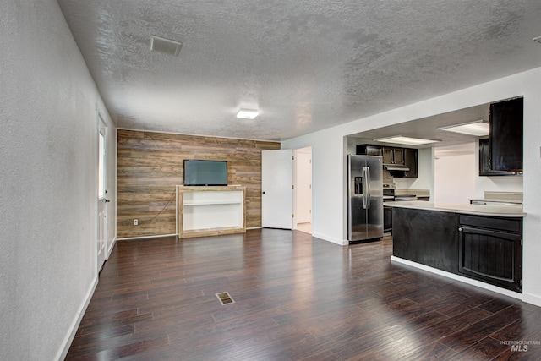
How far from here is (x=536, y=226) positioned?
105 inches

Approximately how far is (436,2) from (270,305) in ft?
9.01

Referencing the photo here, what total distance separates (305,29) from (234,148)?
484 centimetres

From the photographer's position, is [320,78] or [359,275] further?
[359,275]

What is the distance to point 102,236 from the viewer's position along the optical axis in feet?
12.5

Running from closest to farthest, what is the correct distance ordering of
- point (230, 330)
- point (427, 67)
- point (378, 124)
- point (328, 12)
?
1. point (328, 12)
2. point (230, 330)
3. point (427, 67)
4. point (378, 124)

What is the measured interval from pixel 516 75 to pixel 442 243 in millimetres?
2066

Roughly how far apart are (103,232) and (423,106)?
15.9ft

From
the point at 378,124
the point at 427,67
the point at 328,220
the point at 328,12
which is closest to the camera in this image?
the point at 328,12

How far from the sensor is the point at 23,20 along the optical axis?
125 centimetres

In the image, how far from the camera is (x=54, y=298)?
1663 millimetres

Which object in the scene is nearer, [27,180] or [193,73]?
[27,180]

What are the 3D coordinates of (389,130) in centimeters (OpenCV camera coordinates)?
(208, -87, 466)

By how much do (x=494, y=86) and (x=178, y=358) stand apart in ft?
13.0

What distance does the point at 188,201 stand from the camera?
19.8 feet

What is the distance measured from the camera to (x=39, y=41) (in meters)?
1.44

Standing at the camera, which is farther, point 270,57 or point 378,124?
point 378,124

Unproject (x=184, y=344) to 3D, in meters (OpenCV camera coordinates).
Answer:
(-0.64, 1.23, 2.00)

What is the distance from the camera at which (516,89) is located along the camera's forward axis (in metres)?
2.77

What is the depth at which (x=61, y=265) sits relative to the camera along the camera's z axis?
5.91 feet

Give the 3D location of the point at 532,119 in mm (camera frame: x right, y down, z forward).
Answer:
(2622, -608, 2664)

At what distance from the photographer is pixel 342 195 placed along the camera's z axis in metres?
5.17

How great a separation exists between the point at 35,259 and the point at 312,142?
5317 mm
